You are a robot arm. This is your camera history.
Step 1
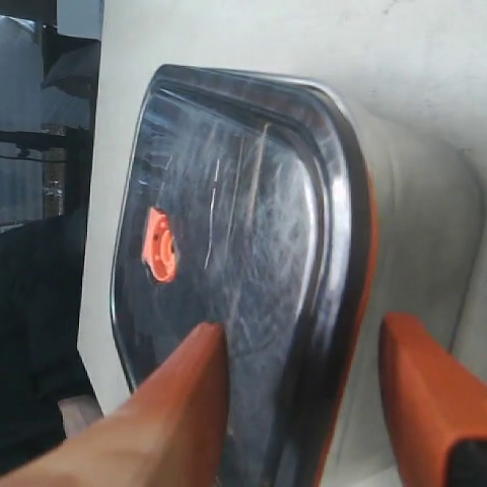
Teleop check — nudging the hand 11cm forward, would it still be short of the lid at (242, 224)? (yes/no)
no
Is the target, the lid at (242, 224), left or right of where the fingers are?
left
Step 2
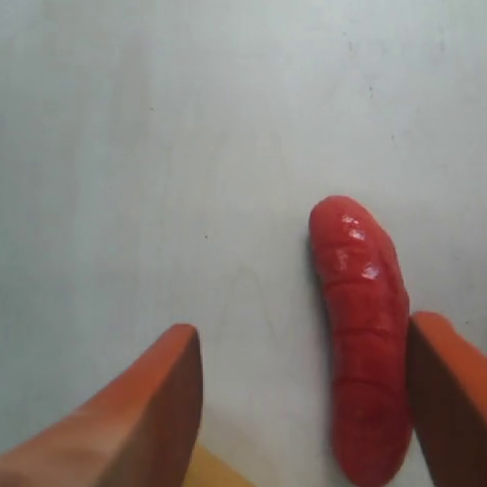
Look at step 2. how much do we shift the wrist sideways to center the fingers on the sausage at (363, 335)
2.0cm to the right
